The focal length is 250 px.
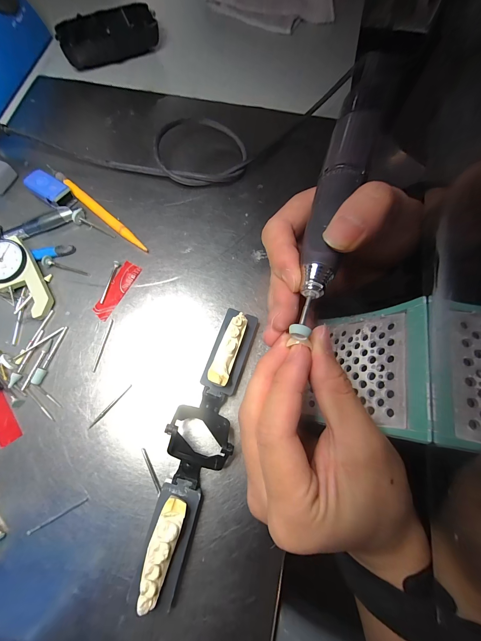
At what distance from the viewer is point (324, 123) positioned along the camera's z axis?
29.7 centimetres

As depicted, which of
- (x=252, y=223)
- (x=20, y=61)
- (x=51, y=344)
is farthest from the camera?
(x=20, y=61)

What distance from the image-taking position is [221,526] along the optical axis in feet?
0.528

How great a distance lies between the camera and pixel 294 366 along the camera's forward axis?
0.123 m

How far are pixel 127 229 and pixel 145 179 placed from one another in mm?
67

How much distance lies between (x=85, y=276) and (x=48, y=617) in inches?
9.29

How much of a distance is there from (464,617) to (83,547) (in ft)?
0.684

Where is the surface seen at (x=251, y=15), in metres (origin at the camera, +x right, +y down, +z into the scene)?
(0.009, -0.386, 0.349)

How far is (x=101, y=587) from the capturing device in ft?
0.470

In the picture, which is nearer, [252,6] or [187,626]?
[187,626]

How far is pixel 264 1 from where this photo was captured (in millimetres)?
352

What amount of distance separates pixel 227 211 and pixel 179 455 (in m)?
0.212

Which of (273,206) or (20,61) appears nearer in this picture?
(273,206)

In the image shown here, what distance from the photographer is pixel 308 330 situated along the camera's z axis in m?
0.123

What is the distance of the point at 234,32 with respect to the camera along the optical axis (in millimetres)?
355

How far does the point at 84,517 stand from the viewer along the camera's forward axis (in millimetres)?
155

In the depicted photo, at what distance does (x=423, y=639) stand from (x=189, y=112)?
1.428ft

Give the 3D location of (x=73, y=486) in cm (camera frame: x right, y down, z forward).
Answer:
(-11.7, 11.5, 16.0)

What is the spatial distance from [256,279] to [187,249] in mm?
68

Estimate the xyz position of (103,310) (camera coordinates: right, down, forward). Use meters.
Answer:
(-0.116, -0.007, 0.203)

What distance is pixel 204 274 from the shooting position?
0.220 metres

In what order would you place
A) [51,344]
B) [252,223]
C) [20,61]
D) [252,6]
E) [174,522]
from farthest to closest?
1. [252,6]
2. [20,61]
3. [252,223]
4. [51,344]
5. [174,522]

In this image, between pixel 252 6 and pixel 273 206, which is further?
pixel 252 6
